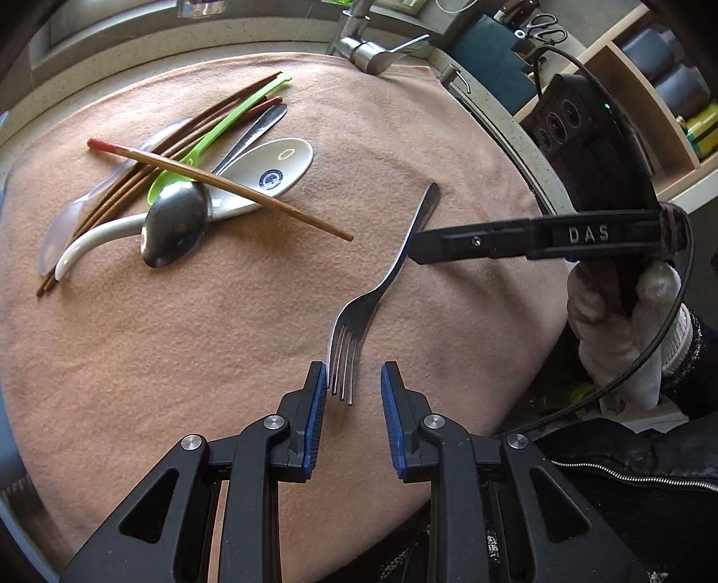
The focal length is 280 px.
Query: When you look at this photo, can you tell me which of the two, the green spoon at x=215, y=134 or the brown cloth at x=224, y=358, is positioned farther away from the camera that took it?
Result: the green spoon
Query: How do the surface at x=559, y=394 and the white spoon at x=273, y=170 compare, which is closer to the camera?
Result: the white spoon at x=273, y=170
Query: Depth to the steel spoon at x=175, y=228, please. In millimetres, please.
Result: 117 mm
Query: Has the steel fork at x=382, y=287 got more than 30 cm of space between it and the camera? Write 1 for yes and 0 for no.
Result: 0
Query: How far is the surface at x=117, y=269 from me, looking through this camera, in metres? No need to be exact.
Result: 0.11 m
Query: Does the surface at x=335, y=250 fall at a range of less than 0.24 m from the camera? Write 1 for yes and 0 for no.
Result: 1
